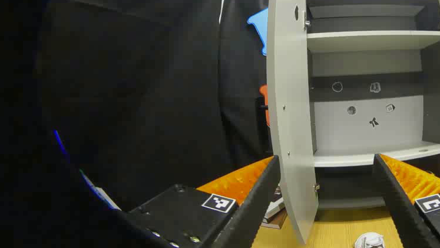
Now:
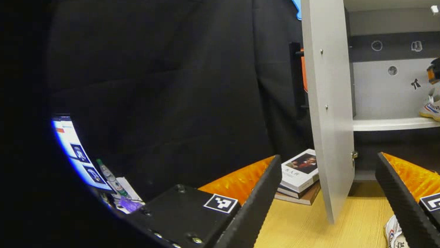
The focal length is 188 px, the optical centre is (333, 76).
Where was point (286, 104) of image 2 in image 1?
[249, 137]
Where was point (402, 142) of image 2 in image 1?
[364, 173]
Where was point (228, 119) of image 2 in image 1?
[192, 149]
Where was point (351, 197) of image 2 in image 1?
[318, 222]
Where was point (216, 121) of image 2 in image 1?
[181, 151]
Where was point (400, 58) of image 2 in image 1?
[359, 98]
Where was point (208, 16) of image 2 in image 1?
[177, 43]
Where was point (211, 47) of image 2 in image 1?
[177, 76]
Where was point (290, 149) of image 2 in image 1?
hidden
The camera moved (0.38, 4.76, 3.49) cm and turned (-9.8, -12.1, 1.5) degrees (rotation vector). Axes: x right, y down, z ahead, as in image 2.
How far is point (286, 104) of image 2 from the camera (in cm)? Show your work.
Match in image 1: (249, 137)
Lens distortion: too large to triangulate
Depth by eye ≈ 102.4 cm
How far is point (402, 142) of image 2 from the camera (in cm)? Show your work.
Match in image 1: (364, 173)
Lens distortion: too large to triangulate
Depth by eye ≈ 69.3 cm
